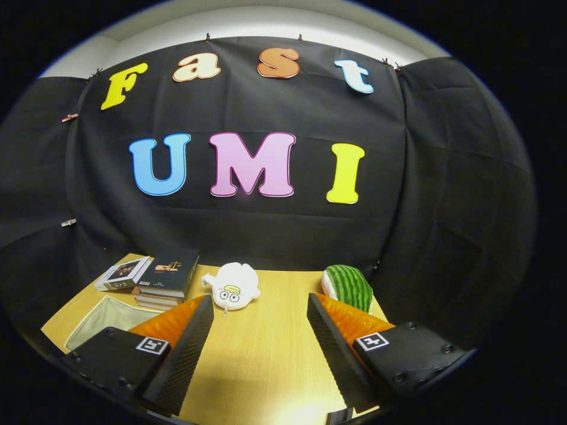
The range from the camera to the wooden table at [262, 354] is 36.5cm.
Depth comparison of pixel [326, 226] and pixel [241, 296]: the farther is pixel [326, 226].
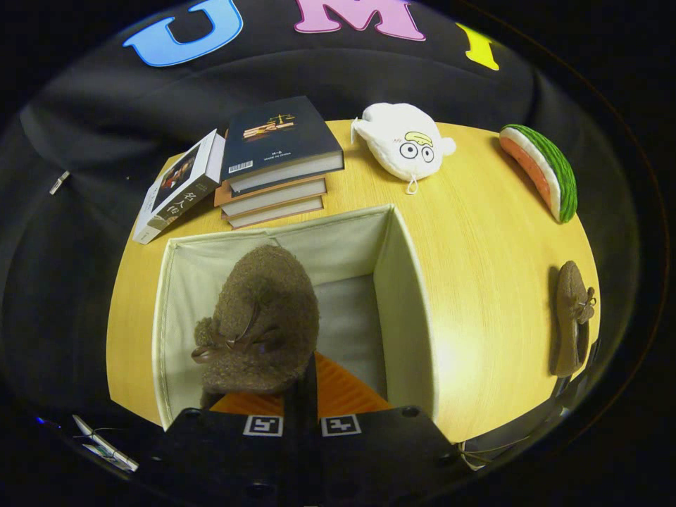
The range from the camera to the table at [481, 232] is 34.1cm.
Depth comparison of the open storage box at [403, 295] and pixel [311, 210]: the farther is pixel [311, 210].
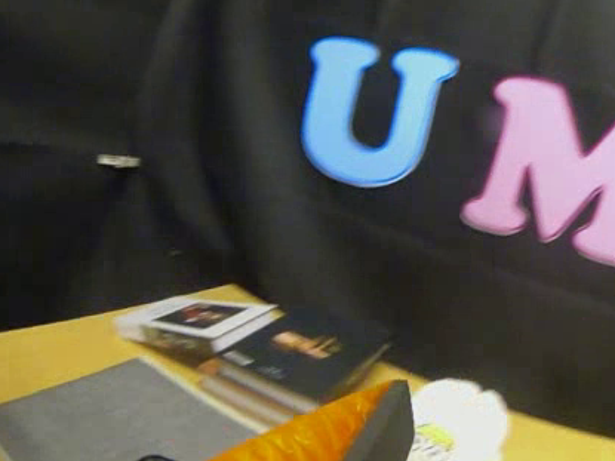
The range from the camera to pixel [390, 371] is 88.7cm.
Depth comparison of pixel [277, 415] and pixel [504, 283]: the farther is pixel [504, 283].
